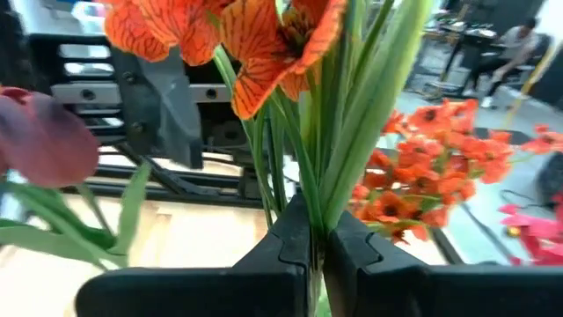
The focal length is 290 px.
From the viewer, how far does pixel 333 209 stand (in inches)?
3.42

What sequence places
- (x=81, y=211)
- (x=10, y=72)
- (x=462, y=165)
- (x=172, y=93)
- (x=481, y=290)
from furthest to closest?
(x=81, y=211)
(x=10, y=72)
(x=462, y=165)
(x=172, y=93)
(x=481, y=290)

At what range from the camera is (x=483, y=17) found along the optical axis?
12.394 ft

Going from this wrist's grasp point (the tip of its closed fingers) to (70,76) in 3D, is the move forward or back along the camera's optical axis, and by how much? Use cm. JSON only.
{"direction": "forward", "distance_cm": 2.7}

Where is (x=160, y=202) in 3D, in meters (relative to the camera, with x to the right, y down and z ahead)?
(-0.238, 0.081, 0.535)

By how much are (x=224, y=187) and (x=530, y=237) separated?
495 millimetres

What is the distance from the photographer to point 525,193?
2.52 m

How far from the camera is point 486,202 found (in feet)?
7.54

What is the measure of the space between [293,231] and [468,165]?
219 mm

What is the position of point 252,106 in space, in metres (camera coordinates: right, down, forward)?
(-0.010, -0.016, 0.084)

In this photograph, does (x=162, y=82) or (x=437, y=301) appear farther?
(x=162, y=82)

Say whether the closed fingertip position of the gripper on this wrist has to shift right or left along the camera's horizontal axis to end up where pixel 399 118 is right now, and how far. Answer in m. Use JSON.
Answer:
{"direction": "right", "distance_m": 0.087}

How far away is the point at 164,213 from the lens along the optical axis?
515 millimetres

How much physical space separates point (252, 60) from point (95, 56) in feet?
0.34

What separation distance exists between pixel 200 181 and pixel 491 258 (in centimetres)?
197.8

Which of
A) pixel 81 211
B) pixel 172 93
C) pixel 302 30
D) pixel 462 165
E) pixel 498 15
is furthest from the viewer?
pixel 498 15

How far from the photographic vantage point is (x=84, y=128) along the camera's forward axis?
0.13m

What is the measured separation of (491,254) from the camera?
1.80 metres

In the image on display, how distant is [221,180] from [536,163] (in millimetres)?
3802

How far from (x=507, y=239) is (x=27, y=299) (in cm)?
248.9

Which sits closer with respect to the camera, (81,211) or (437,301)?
(437,301)

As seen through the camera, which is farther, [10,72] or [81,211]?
[81,211]

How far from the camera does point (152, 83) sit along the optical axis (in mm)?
121

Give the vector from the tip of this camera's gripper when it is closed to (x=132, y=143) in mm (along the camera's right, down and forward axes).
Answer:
(-91, -27, 38)

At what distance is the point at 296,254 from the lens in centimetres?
6.2

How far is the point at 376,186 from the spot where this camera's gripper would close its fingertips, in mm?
146

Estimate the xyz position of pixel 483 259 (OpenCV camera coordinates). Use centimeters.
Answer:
(123.6, 62.6, 176.0)
